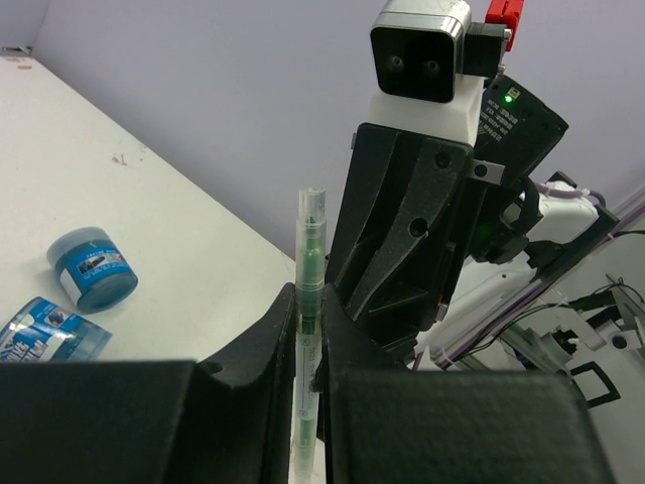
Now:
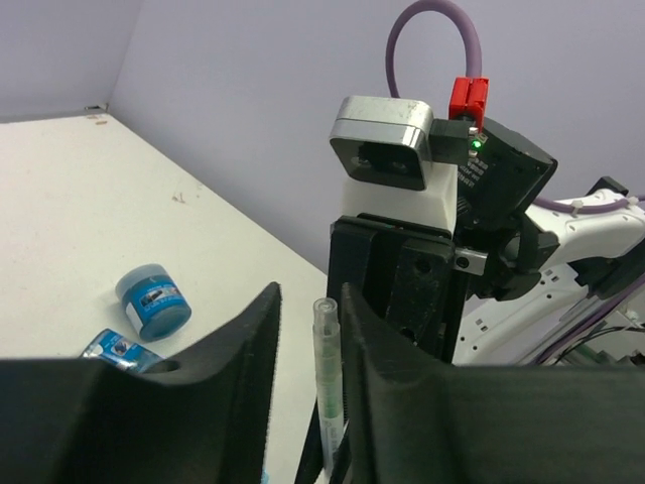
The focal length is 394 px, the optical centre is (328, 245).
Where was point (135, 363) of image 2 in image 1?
[74, 335]
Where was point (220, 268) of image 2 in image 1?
[167, 237]
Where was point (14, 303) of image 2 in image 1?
out of view
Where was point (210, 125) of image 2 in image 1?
[156, 82]
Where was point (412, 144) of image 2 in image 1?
moved
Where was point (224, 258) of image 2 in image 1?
[171, 227]
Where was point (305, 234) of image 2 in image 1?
[258, 206]
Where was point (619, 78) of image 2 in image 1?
[569, 67]
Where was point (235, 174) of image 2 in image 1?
[183, 139]
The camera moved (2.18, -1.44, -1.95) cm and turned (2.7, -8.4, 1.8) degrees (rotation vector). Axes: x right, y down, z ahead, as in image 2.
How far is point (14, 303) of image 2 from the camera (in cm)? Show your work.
Match in image 1: out of view, so can't triangulate
Depth ≈ 41.6 cm
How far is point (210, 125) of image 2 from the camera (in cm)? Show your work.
Match in image 1: (156, 82)
Lens distortion: small
With the camera's turn undone = (156, 82) rotated by (-2.7, 8.4, -1.8) degrees = (219, 115)
Parallax in y = 115 − 125 = -10 px
Pixels from centre = 115 − 245 = -130 px
Depth = (focal length × move down − pixels from centre × move ahead) / parallax = (394 × (-1.44) − (-130) × (-1.95)) / (-10) = (-567.36 − 253.5) / (-10) = -820.86 / (-10) = 82.1 cm
